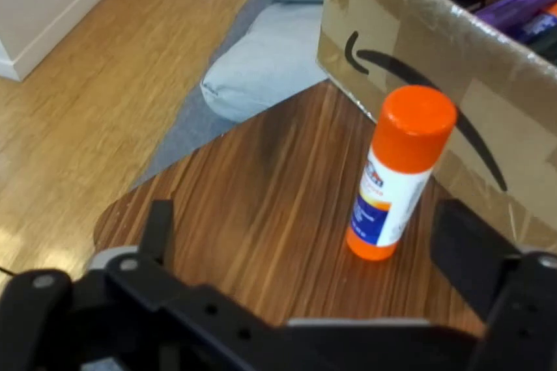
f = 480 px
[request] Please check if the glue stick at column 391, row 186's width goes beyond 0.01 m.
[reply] yes
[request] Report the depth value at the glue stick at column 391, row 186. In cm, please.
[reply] 20.0
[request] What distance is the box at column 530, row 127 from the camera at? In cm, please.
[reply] 20.7
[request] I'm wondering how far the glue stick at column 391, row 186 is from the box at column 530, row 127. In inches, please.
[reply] 2.7
